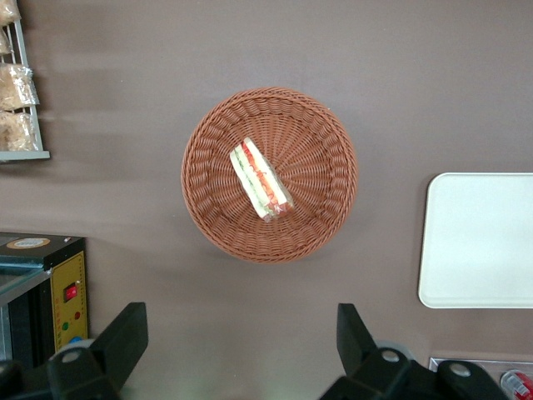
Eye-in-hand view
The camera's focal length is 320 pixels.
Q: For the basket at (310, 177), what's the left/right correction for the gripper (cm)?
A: 8.8 to the right
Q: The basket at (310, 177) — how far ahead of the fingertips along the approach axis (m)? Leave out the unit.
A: 0.424
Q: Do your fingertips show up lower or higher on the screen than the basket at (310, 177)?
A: lower
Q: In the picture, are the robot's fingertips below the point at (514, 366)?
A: no
